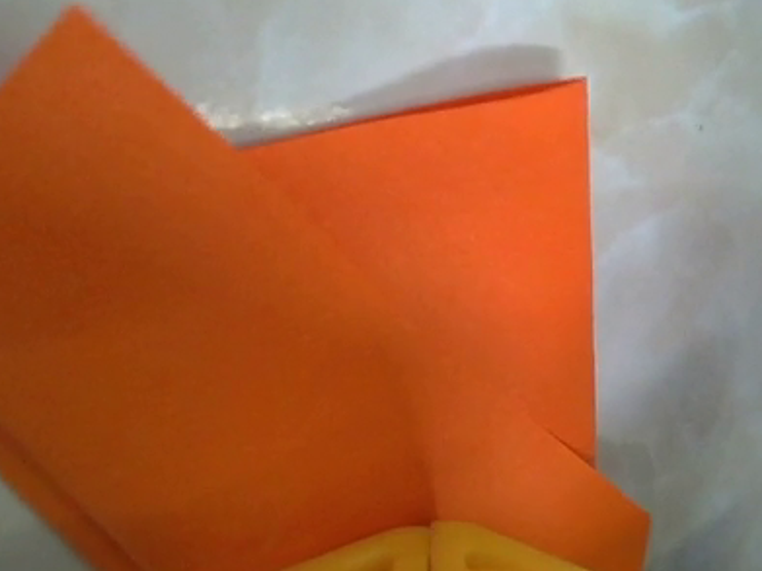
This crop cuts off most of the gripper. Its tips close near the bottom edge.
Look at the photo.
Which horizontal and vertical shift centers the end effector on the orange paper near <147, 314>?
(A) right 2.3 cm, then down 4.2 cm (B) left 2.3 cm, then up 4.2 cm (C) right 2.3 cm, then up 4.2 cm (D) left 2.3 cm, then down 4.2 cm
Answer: (B) left 2.3 cm, then up 4.2 cm
